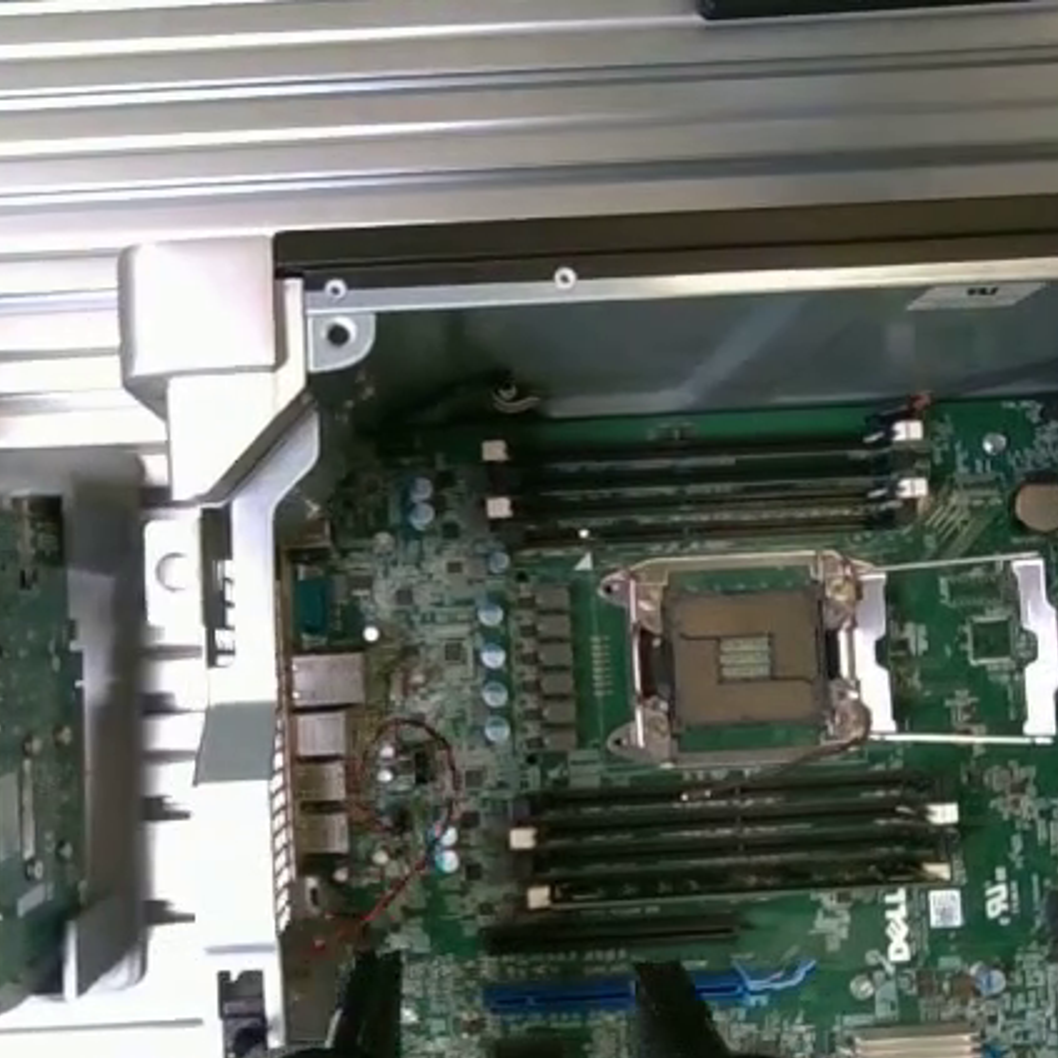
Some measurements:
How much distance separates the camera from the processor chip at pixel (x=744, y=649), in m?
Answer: 0.358m
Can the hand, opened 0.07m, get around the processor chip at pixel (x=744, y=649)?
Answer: yes
